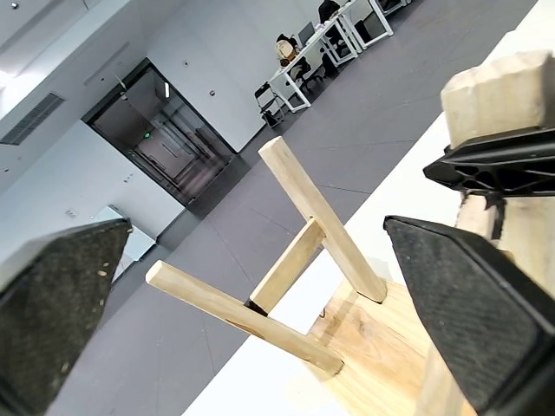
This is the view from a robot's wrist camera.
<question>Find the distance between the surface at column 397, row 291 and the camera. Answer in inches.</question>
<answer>Its depth is about 13.3 inches.</answer>
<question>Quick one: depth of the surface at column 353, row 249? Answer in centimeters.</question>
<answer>About 31.8 centimeters from the camera.</answer>
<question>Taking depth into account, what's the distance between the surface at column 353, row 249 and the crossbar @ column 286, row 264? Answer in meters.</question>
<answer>They're about 0.090 meters apart.</answer>
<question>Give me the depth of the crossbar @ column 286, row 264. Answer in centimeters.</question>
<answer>It's 28.5 centimeters away.</answer>
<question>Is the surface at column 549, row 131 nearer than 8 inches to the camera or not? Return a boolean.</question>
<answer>True</answer>
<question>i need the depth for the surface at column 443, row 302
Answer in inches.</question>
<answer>2.6 inches, roughly.</answer>
